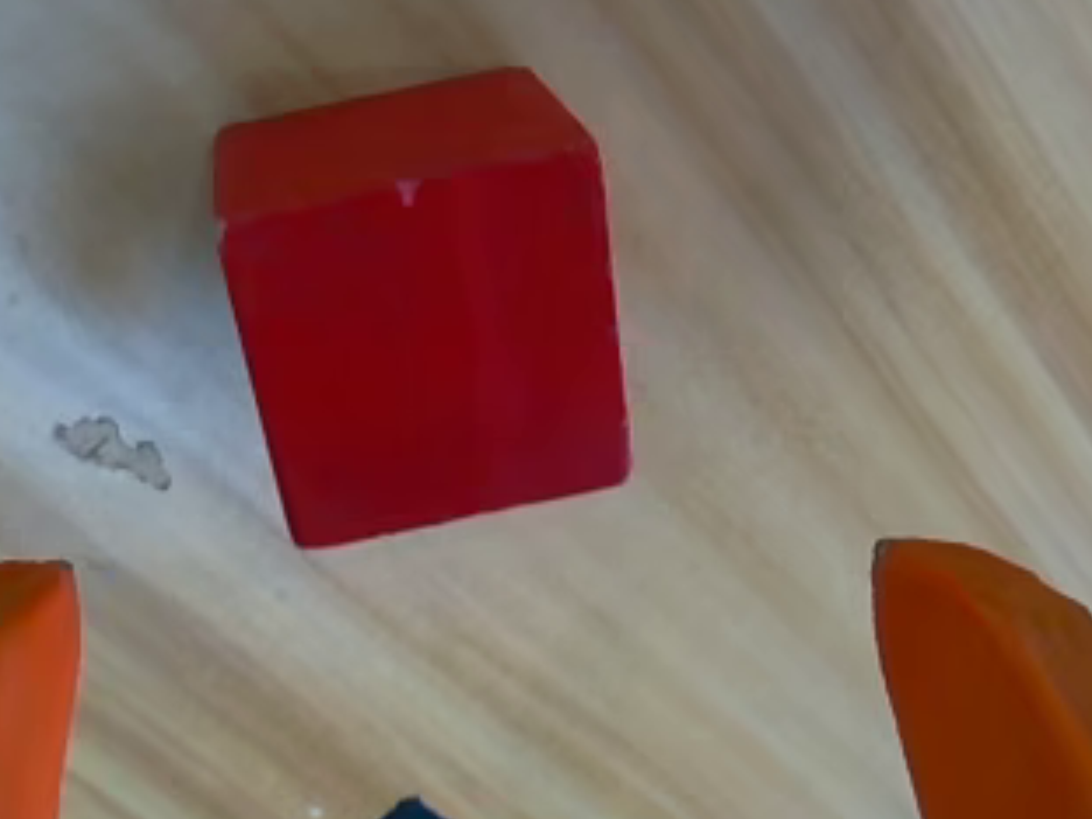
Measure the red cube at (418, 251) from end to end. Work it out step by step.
Real size: about 5.1 cm
Edge pixels: (386, 97), (474, 511)
Size in the image = sqrt((474 - 386)^2 + (511 - 97)^2) = 423 px
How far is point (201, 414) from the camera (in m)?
0.191
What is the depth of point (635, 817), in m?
0.237
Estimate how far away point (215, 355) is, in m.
0.187
